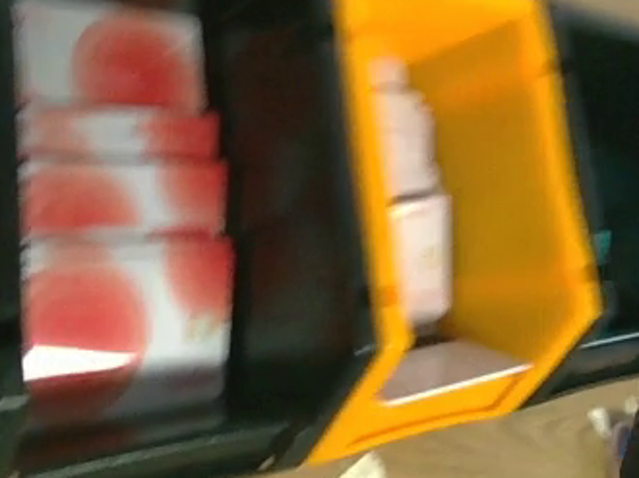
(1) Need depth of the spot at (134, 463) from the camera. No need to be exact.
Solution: Maybe 21 cm.
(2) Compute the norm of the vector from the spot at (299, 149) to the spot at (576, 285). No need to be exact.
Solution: Around 13 cm.
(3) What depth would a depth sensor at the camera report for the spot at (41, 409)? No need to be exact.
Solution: It's 23 cm away.
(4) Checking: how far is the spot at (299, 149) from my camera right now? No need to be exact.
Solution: 25 cm or so.
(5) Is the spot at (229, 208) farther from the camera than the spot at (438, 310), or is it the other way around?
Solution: The spot at (438, 310), by depth.
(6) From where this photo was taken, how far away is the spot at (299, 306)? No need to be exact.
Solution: 26 cm or so.
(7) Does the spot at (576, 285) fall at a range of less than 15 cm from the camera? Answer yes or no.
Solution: No
